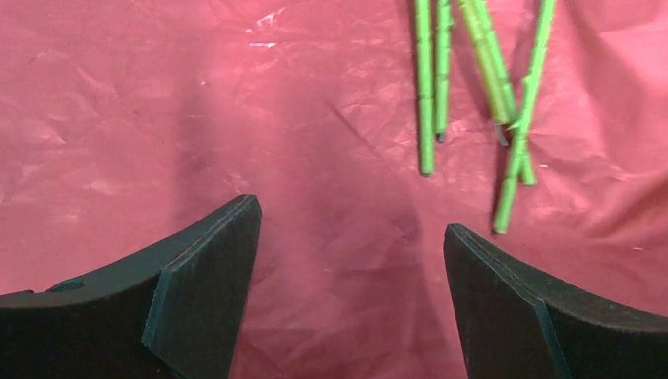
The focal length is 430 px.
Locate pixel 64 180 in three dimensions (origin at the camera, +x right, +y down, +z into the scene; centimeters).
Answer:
(-9.7, -0.3, 15.4)

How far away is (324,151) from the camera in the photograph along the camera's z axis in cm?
16.7

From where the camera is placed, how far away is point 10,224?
0.15m

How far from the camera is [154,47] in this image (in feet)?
0.51

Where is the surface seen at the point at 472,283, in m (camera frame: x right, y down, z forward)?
(0.037, 0.025, 0.113)

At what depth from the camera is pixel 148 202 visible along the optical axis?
0.16 m

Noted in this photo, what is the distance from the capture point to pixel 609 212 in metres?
0.18

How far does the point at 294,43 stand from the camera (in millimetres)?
162

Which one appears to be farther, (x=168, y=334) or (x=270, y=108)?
(x=270, y=108)

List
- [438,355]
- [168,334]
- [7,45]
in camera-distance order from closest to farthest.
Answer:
[168,334] → [7,45] → [438,355]

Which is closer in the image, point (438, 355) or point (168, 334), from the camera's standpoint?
point (168, 334)

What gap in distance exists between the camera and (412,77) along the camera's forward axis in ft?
0.56

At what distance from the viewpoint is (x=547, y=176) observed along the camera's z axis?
0.18 meters

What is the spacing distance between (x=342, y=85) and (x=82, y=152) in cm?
9.9

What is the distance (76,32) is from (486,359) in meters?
0.17

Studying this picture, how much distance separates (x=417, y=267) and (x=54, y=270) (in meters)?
0.14

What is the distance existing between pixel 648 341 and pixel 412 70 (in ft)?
0.46

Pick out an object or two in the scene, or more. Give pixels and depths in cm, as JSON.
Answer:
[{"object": "paper", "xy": [119, 85], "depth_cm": 15.5}]
